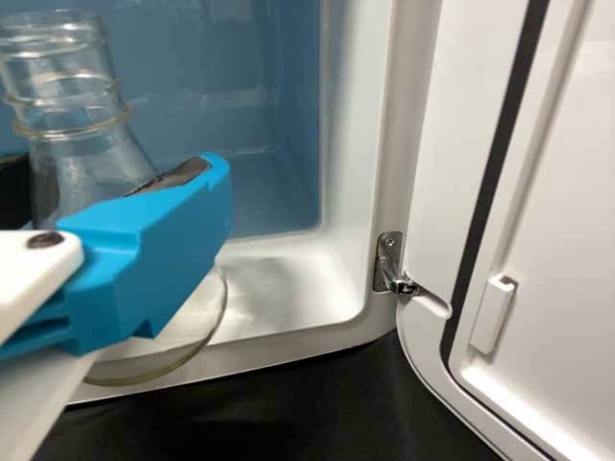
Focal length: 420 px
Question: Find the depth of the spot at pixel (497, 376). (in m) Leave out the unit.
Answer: 0.169

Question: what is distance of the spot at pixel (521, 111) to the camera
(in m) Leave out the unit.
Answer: 0.121

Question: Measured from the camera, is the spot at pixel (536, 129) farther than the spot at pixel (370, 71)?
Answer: No.

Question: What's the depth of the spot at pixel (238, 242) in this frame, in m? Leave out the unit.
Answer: 0.270

